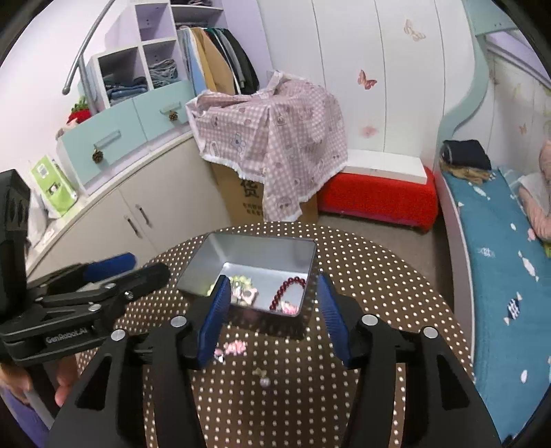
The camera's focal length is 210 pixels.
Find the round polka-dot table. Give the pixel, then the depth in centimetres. (x=379, y=276), 25.3 cm
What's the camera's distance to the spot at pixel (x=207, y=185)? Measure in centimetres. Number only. 110.8
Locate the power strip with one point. Not in this picture
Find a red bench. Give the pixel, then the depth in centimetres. (x=379, y=196), 113.9 cm
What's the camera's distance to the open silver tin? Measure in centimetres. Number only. 26.4
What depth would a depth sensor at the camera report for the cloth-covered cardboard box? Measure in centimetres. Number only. 112.9
